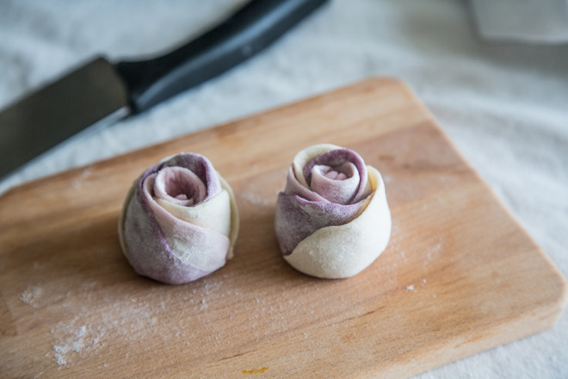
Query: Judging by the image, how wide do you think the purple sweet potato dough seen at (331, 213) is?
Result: 4.5 cm.
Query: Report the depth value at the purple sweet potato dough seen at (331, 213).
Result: 35.3 cm.
